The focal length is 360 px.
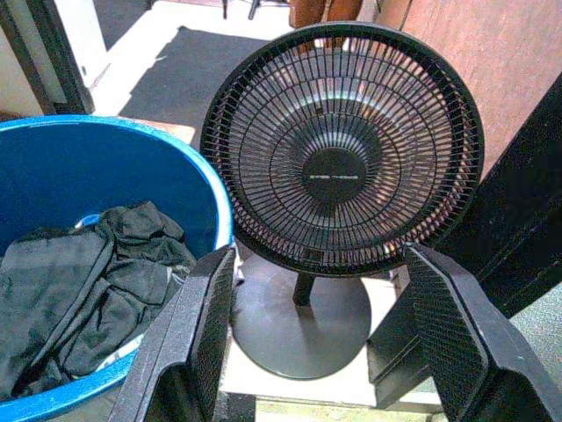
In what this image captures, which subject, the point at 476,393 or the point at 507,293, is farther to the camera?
the point at 507,293

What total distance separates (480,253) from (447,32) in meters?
0.511

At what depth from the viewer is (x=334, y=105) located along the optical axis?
16.03 inches

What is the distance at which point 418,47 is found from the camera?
36.2 cm

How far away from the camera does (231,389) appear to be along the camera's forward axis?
69.8 centimetres

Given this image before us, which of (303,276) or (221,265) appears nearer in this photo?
(221,265)

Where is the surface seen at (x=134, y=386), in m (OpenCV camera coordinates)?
(-0.028, 0.034, 0.065)

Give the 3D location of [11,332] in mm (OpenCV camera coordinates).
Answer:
(-243, 113, 314)

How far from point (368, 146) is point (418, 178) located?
78 mm

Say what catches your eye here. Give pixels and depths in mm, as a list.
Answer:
- black floor fan (342, 150): 429 mm

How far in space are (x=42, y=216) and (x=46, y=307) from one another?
0.144 metres

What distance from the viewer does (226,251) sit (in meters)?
0.104

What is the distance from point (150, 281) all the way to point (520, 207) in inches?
15.84

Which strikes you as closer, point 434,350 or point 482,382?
point 482,382

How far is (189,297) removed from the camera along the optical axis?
0.272 feet

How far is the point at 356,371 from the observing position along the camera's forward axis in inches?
29.57

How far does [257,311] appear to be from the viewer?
0.787m

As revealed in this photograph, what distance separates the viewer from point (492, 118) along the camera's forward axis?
0.519 m
